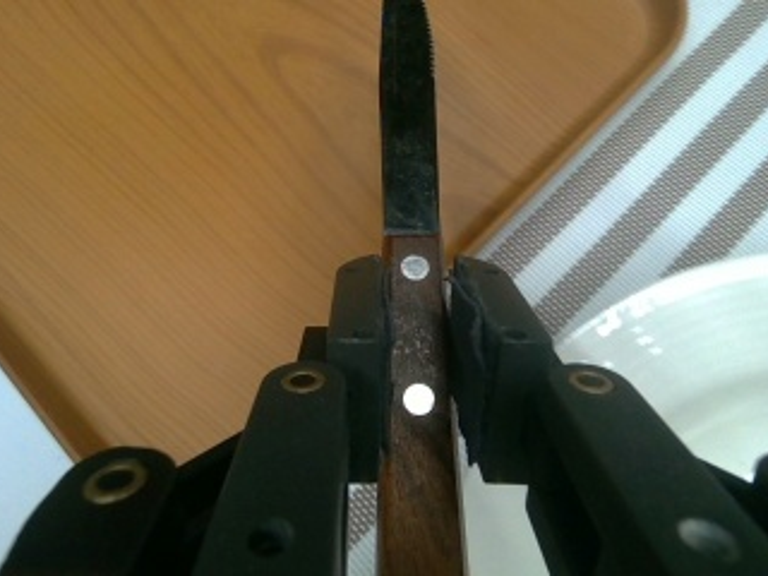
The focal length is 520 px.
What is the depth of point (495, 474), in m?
0.083
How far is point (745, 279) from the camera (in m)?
0.138
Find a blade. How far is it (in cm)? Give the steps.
Position in the image: (409, 202)
Edge pixels: (383, 118), (435, 116)
Span in the image = sqrt((435 - 383)**2 + (118 - 116)**2) = 52 px
True span ~ 1.2 cm
Distance = focal length * true span / span in the image = 520 * 1.2 / 52 = 12.0 cm
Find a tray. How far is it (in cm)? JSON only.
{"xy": [123, 150], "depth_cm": 19.0}
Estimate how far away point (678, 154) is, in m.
0.183
